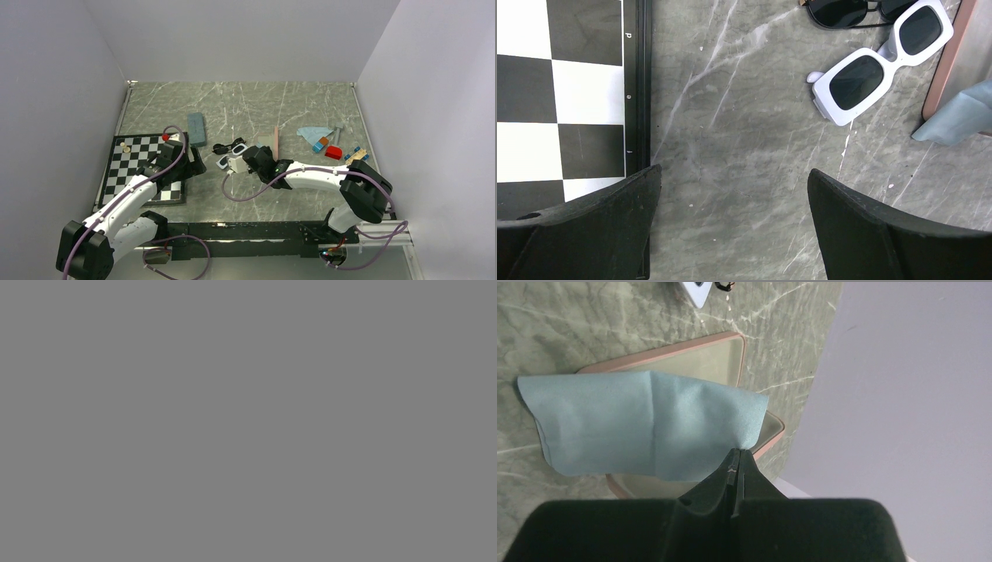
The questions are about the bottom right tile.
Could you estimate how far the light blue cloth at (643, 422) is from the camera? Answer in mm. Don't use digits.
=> one hundred fifty-seven millimetres
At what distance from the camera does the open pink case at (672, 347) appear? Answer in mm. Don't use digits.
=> one hundred ninety-two millimetres
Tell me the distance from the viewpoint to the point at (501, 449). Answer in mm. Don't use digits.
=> one hundred thirty-four millimetres
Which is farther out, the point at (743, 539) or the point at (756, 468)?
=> the point at (756, 468)
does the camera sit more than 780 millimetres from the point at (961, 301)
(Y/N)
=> N
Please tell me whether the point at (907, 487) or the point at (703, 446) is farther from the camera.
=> the point at (907, 487)
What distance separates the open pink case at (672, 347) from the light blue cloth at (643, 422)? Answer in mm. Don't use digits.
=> sixty-seven millimetres
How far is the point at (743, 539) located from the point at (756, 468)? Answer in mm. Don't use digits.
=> seventy-eight millimetres
